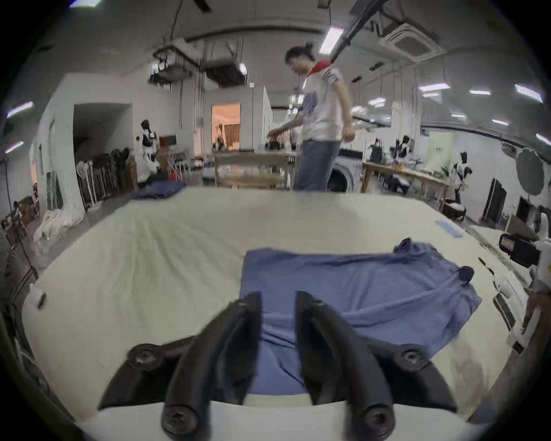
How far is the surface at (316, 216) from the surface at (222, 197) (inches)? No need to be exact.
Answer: Roughly 18 inches in a straight line.
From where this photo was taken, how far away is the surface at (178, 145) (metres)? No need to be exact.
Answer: Its depth is about 4.91 metres.
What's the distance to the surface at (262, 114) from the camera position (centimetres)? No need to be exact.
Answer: It's about 532 centimetres away.
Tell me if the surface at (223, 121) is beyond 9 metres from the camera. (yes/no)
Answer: No.
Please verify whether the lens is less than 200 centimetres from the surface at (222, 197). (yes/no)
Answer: Yes.
